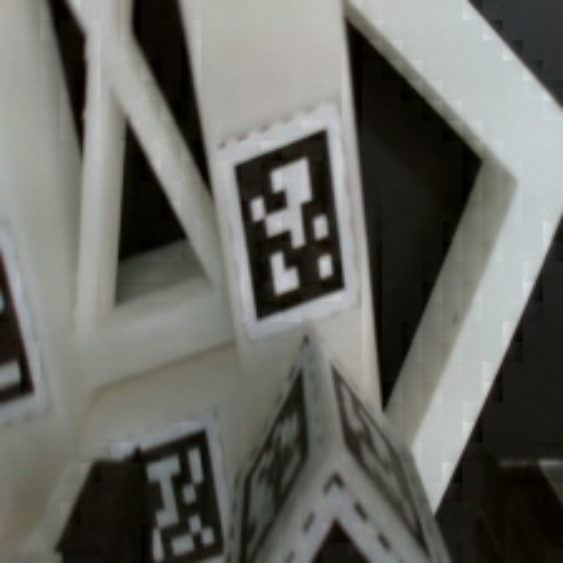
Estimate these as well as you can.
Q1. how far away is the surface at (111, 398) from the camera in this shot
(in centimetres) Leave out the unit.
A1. 10.0

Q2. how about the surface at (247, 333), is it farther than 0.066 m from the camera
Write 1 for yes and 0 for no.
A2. 1

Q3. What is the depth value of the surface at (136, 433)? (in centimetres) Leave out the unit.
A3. 9.5

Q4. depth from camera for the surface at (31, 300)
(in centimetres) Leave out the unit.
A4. 9.0

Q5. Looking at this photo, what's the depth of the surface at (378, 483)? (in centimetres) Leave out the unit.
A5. 6.8

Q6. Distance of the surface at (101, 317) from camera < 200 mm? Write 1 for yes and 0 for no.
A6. 1

